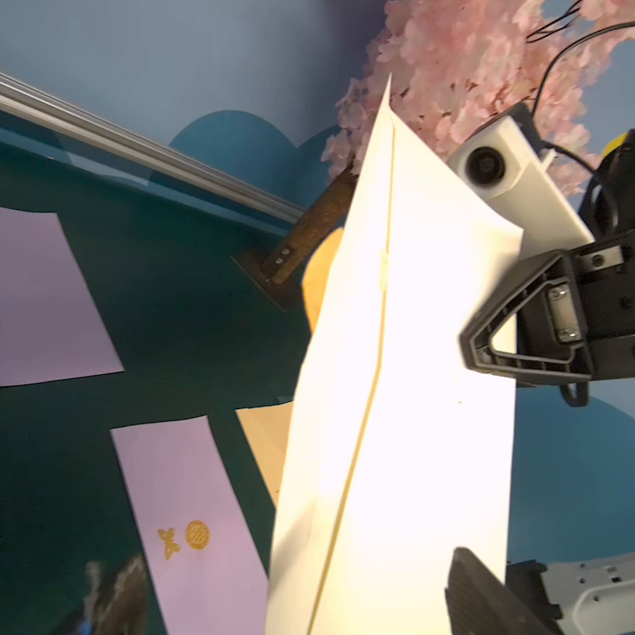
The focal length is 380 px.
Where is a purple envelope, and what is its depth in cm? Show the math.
Pixel: (196, 538)
Edges: (144, 552), (246, 524)
Apparent size = √((246 - 144)² + (552 - 524)²) = 106 px
Physical size ≈ 10.2 cm
Distance = focal length · physical size / apparent size = 380 · 10.2 / 106 = 36.6 cm
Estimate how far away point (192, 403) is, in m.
0.436
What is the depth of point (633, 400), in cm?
61.6
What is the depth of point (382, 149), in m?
0.144
